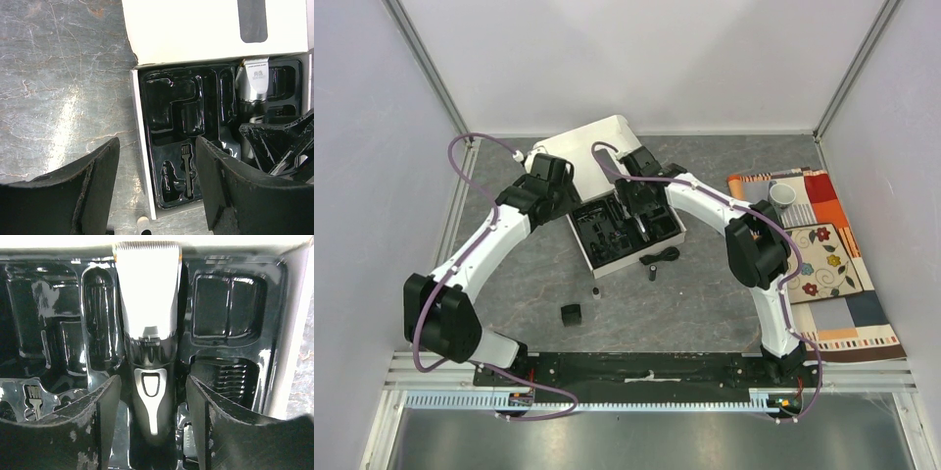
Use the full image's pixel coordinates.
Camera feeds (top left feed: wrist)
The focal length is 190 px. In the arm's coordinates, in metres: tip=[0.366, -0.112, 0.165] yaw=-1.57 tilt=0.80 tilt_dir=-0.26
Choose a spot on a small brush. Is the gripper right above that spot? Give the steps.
Small brush: at (186, 169)
Spot straight below the gripper: (139, 124)
Offset right in the picture ~ 0.068 m
Offset up in the picture ~ -0.069 m
Picture right, in the arm's axes = (cos(yaw), sin(yaw)) = (cos(-1.57), sin(-1.57)) = (0.001, -1.000)
Picture up, in the arm's axes = (-sin(yaw), cos(yaw)) = (1.000, 0.001)
Move = offset right * picture right + offset up * picture up = 0.068 * (0.001, -1.000) + (-0.069) * (1.000, 0.001) = (-0.069, -0.068) m
Goal = tip + move = (0.366, -0.112) + (-0.069, -0.068) = (0.297, -0.180) m
Distance to move = sqrt((-0.069)**2 + (-0.068)**2) = 0.097 m
Lined up (within 0.02 m)? 0.097 >= 0.02, so no
